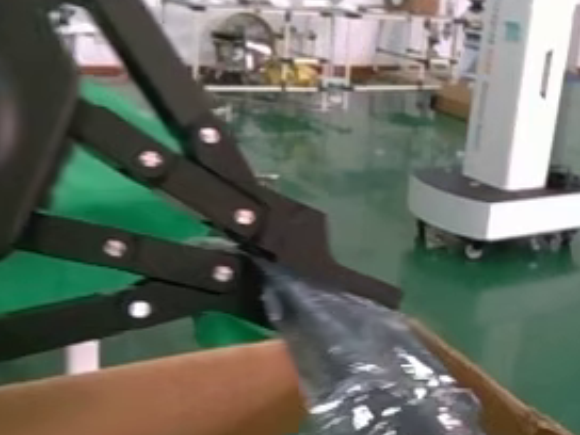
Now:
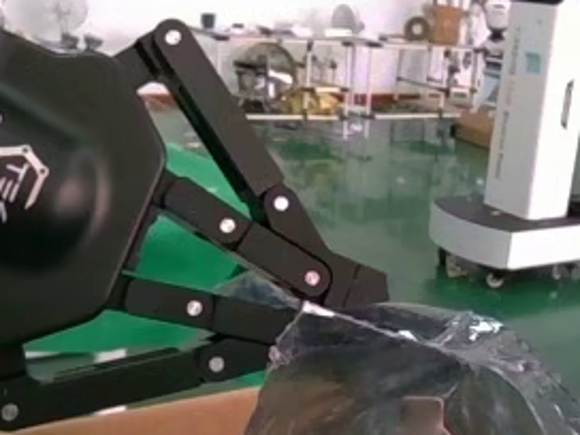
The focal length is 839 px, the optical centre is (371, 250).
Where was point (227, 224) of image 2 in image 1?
[149, 157]
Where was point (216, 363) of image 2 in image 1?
[140, 308]
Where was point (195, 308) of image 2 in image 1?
[116, 248]
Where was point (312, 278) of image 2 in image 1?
[244, 216]
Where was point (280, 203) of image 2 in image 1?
[208, 135]
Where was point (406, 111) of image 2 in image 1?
[385, 83]
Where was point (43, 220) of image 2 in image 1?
out of view
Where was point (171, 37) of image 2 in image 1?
out of view
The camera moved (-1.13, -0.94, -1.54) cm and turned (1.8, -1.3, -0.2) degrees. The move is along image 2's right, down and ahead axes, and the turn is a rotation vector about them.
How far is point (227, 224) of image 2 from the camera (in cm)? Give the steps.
In image 1: (149, 157)
Lens distortion: small
Without the rotation = (149, 157) rotated by (-1.8, 1.3, 0.2) degrees = (170, 183)
Disparity in x = 170 - 227 = -57 px
Pixels from centre = 170 - 371 = -201 px
Depth = (focal length · move right - pixels from centre · move ahead) / disparity = (839 · (-1.13) - (-201) · (-1.54)) / (-57) = (-948.07 - 309.54) / (-57) = -1257.61 / (-57) = 22.1 cm
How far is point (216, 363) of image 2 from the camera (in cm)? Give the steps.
In image 1: (140, 308)
Lens distortion: small
Without the rotation = (140, 308) rotated by (-1.8, 1.3, 0.2) degrees = (160, 333)
Disparity in x = 160 - 216 = -56 px
Pixels from centre = 160 - 371 = -211 px
Depth = (focal length · move right - pixels from centre · move ahead) / disparity = (839 · (-1.13) - (-211) · (-1.54)) / (-56) = (-948.07 - 324.94) / (-56) = -1273.01 / (-56) = 22.7 cm
